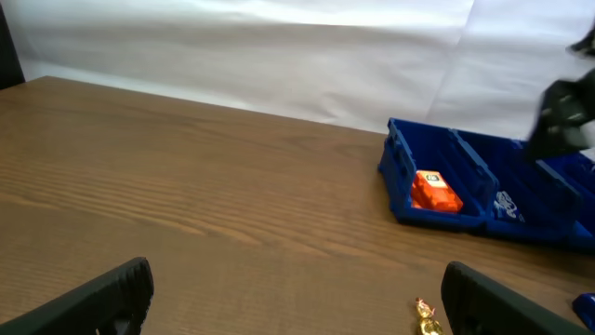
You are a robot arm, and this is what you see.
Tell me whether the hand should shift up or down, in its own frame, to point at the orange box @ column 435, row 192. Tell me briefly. Move the gripper down.
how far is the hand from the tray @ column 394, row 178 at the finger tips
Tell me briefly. Measured from the fingertips, the tray is 34.5 centimetres away.
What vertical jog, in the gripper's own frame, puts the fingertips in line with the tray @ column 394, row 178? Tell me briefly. Shift 12.1 centimetres down.
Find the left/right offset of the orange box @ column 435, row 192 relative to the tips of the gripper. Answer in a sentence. Measured sideways from the fingers, the position of the orange box is 16.3 centimetres right.
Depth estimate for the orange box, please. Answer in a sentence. The camera is separated from the orange box by 37.4 centimetres.
